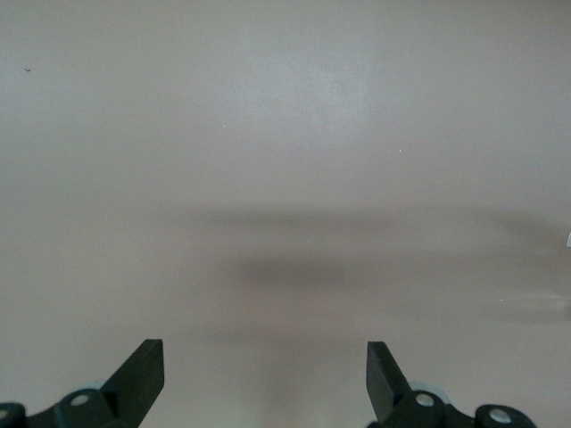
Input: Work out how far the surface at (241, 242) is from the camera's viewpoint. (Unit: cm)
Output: About 57.3 centimetres.
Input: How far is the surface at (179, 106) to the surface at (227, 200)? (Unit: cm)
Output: Best guess: 16.0 centimetres.
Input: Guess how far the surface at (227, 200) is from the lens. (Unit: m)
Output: Its depth is about 0.558 metres.
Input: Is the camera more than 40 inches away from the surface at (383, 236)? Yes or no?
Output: no
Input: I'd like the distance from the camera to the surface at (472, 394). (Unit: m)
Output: Looks like 0.622 metres.
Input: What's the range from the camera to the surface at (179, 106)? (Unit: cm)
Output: That's 52.8 centimetres.
